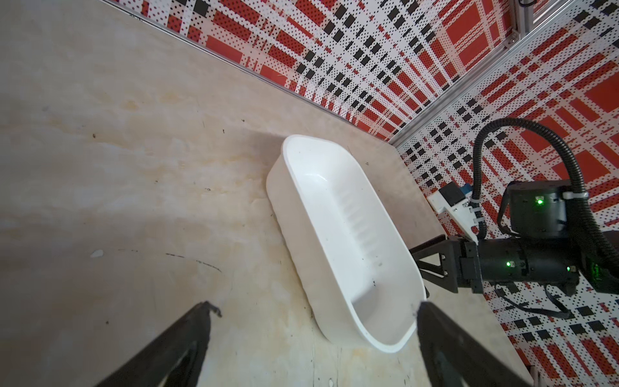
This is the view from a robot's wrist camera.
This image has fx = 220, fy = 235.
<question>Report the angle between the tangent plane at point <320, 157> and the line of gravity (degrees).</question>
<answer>8 deg.</answer>
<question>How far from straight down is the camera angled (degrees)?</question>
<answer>54 deg.</answer>
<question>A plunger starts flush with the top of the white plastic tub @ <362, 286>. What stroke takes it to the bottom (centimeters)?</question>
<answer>6.3 centimeters.</answer>
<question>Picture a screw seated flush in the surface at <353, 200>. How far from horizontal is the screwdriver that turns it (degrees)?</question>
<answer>8 deg.</answer>
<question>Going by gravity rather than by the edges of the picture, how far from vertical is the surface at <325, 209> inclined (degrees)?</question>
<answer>86 deg.</answer>
